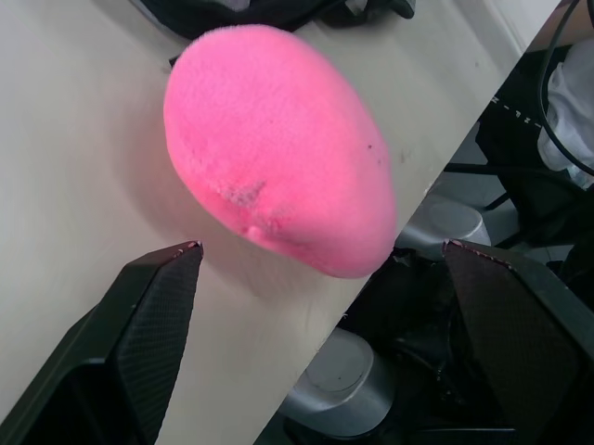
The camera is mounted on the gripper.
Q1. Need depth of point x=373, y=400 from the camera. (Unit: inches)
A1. 13 inches

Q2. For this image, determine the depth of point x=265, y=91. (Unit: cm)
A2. 11 centimeters

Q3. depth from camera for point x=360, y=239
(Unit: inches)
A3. 5 inches

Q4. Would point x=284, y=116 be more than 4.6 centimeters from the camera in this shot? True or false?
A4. True

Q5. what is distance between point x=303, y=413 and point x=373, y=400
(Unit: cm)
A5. 7 centimeters

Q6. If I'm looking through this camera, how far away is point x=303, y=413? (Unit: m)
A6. 0.34 meters

